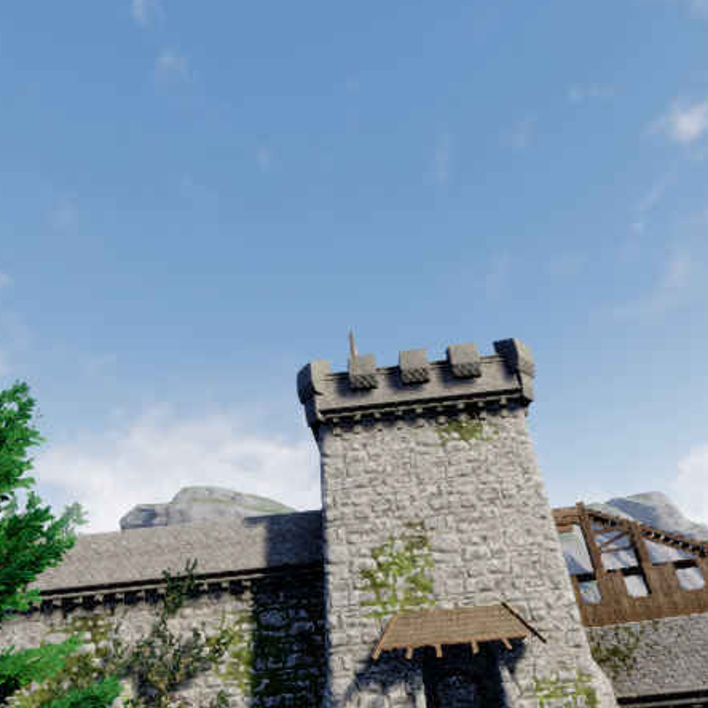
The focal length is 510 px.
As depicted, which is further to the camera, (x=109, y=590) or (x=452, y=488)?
(x=109, y=590)

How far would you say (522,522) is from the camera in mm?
20694

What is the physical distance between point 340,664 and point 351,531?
5084mm

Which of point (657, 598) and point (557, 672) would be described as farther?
point (657, 598)

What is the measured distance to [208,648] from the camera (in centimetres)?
2172

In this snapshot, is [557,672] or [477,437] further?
[477,437]

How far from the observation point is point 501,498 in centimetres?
2142

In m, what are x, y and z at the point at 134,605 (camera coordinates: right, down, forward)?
(-10.24, 12.01, 23.22)

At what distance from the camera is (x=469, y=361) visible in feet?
81.3

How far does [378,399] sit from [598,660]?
14.4 meters

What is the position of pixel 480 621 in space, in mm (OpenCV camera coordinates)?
(4842, 10282, 18220)

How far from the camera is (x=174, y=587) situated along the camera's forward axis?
76.2 ft

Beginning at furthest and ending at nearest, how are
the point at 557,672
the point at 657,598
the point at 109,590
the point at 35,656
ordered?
1. the point at 109,590
2. the point at 657,598
3. the point at 557,672
4. the point at 35,656

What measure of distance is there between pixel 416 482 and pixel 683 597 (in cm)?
1190

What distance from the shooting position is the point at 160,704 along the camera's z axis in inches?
796

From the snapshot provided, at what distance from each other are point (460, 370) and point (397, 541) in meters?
8.70

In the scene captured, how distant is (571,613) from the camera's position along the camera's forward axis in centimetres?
1836

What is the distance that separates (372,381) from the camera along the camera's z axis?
2487 cm

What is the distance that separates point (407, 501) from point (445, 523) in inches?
75.0

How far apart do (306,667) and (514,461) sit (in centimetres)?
1277

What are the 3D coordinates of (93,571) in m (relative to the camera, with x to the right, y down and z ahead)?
(-12.43, 10.66, 23.93)

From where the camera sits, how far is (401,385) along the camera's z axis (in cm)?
2499

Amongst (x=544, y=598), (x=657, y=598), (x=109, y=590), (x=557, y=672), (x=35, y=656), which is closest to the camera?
(x=35, y=656)
